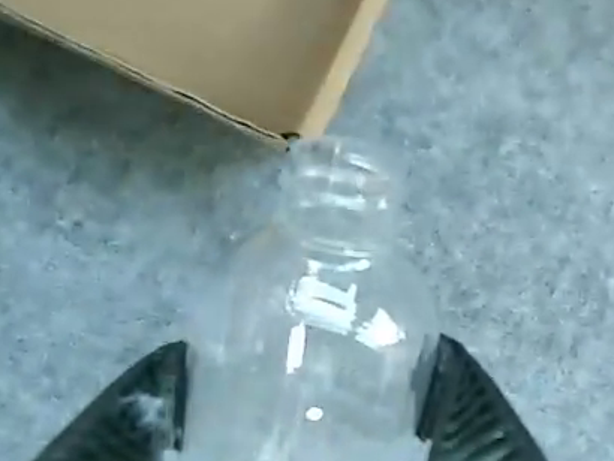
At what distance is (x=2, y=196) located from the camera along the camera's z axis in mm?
201

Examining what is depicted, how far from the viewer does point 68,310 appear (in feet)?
0.671

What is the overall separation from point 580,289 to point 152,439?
170 mm

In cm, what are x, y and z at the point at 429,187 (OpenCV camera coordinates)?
(3.9, -1.4, 21.7)

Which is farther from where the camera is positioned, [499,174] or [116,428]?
[499,174]

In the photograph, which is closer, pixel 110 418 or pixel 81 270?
pixel 110 418

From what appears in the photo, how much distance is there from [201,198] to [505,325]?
107 millimetres

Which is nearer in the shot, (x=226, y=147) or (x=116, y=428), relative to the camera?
(x=116, y=428)

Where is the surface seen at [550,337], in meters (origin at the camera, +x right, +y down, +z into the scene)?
(0.081, 0.036, 0.224)

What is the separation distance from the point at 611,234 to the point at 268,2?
136mm

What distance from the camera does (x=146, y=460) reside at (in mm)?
96

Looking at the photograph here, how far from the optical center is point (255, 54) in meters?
0.207

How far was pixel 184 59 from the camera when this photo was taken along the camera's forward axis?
8.05 inches

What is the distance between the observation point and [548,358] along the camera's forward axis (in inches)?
8.84

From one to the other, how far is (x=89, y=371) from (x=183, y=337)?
0.030 m

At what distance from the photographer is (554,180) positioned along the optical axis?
22.2cm

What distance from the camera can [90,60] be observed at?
7.97 inches
